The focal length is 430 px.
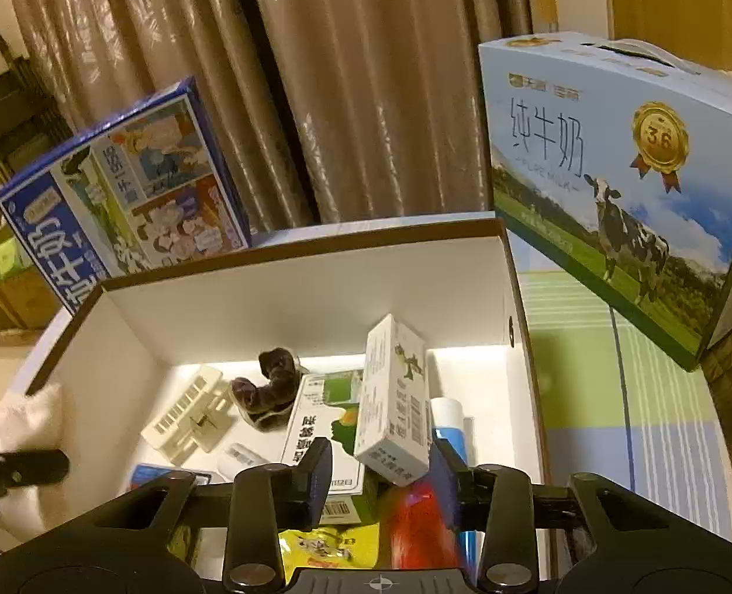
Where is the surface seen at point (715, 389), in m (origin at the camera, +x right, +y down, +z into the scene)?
(0.490, 0.115, 0.459)

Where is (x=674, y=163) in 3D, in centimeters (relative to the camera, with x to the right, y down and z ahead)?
(19.2, -9.0, 21.7)

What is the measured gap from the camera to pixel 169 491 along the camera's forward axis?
0.250ft

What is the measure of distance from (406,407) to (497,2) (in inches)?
45.23

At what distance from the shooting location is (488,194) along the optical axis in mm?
1301

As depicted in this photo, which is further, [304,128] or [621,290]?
[304,128]

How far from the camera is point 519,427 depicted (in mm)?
251

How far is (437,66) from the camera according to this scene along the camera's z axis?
115.8 centimetres

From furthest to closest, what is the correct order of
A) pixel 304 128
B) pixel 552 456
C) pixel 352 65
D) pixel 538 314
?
pixel 304 128 > pixel 352 65 > pixel 538 314 > pixel 552 456

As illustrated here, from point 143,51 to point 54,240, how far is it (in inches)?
48.26

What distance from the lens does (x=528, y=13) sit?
36.63 inches

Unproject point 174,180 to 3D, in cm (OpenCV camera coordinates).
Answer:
(-21.9, -13.8, 45.8)

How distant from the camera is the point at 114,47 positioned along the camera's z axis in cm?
122.5

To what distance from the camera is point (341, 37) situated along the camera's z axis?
3.770ft

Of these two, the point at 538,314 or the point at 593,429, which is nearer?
the point at 593,429

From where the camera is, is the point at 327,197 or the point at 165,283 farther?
the point at 327,197

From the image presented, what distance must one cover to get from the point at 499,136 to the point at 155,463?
0.433 meters

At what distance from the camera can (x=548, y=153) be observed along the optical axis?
33.8 centimetres

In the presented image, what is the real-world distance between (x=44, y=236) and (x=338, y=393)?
43.1cm

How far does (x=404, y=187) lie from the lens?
1.435 meters

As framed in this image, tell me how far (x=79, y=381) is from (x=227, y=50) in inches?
47.97

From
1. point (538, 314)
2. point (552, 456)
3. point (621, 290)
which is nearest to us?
point (552, 456)

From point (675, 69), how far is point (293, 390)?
372 mm
